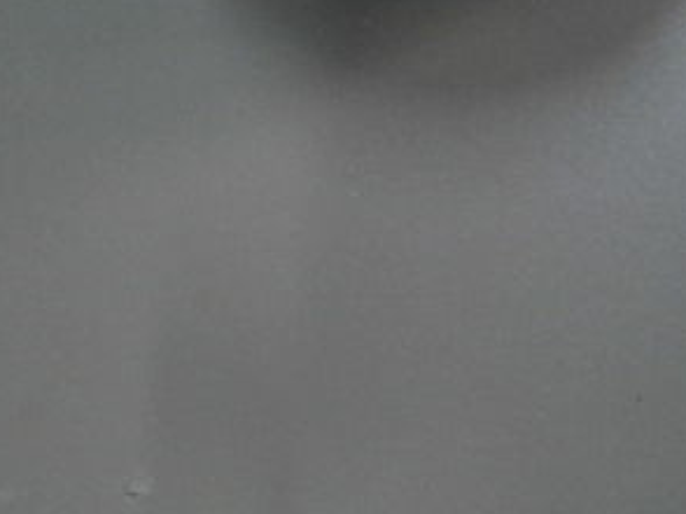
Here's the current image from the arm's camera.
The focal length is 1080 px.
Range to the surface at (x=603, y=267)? 26.3 cm
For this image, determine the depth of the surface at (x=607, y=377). 25.7 cm
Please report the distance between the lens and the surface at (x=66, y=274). 28.7 cm
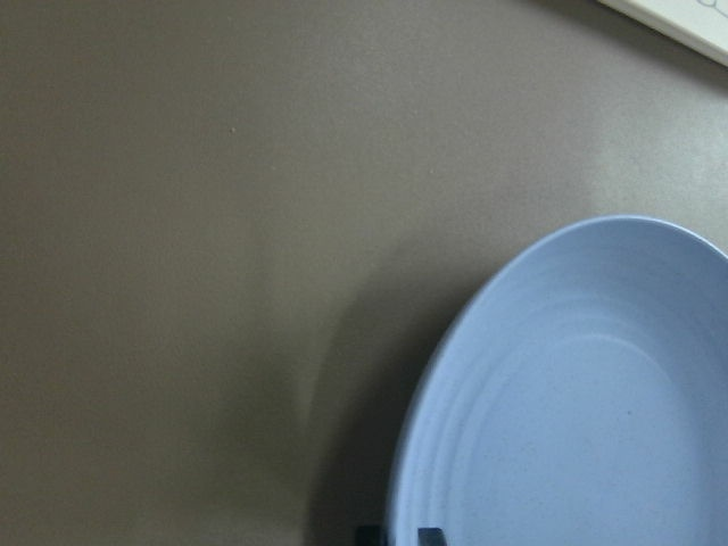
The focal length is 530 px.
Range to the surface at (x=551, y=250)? 19.4 cm
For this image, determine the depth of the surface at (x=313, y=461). 17.4 cm
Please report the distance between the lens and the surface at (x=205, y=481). 16.1 cm
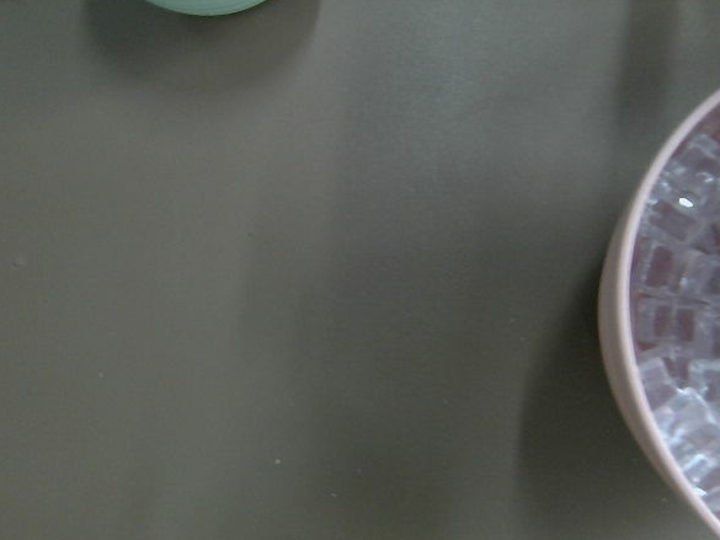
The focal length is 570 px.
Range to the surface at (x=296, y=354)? 28.8 cm
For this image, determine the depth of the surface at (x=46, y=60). 32.1 cm
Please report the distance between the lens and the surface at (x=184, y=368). 28.9 cm
